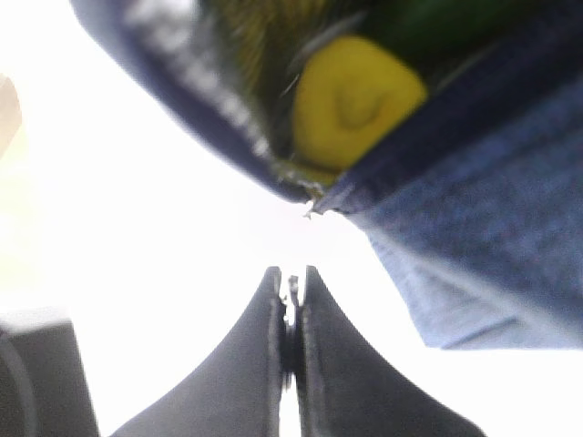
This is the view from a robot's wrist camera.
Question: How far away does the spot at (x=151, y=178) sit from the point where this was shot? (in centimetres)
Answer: 22.2 cm

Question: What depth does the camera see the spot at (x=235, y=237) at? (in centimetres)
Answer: 20.0 cm

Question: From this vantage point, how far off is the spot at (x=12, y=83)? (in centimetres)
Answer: 26.8 cm

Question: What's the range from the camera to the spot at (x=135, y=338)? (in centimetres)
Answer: 19.1 cm

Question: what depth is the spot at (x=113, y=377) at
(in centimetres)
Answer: 18.7 cm

